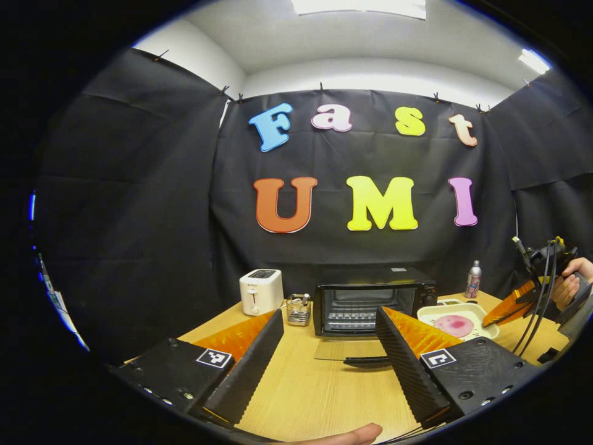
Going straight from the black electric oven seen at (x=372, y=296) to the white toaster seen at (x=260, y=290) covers 38.2 cm.
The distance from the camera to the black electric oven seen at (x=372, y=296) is 60.9 cm.
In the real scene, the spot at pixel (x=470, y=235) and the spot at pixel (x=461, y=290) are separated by 32.5 cm, point to point.
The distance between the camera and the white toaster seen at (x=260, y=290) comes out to 60.1 cm.
